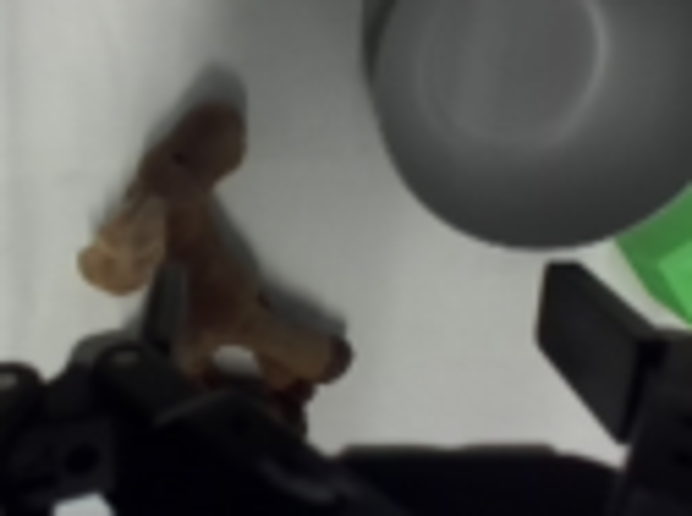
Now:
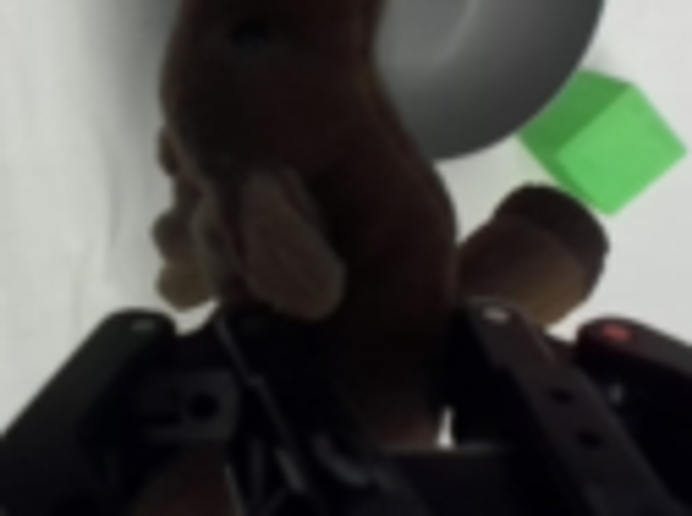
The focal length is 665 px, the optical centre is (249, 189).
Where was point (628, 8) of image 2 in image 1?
out of view
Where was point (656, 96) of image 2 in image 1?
out of view
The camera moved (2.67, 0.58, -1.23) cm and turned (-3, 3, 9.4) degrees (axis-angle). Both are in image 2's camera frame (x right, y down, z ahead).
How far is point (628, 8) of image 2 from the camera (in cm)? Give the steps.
Same point in image 1: out of view, so can't triangulate
Depth by eye ≈ 40.8 cm
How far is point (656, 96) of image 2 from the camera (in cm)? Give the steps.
Same point in image 1: out of view, so can't triangulate
Depth by eye ≈ 42.9 cm
